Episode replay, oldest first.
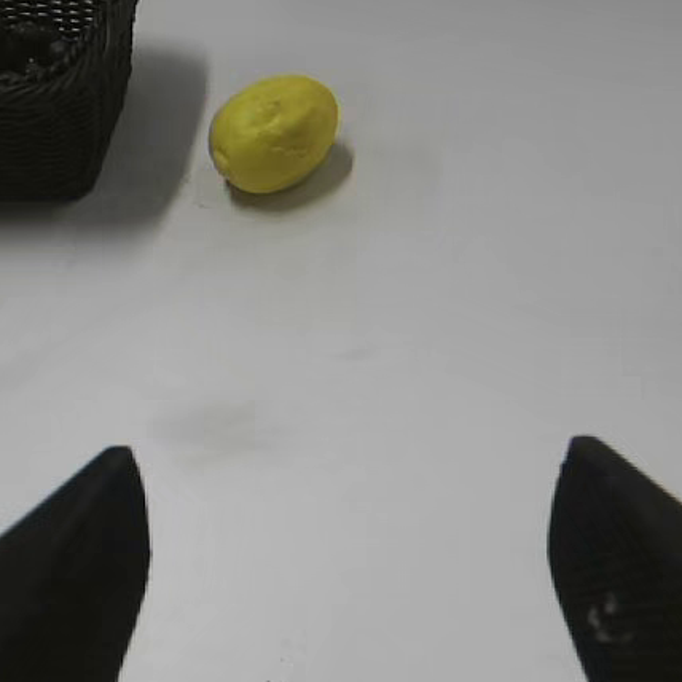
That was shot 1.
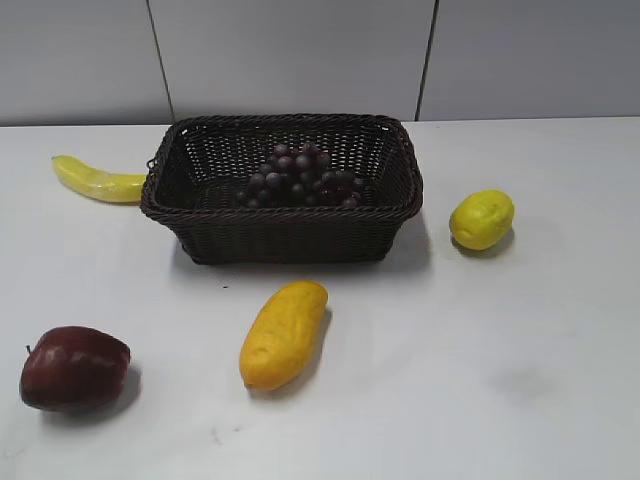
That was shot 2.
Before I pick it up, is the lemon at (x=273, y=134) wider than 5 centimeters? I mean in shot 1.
yes
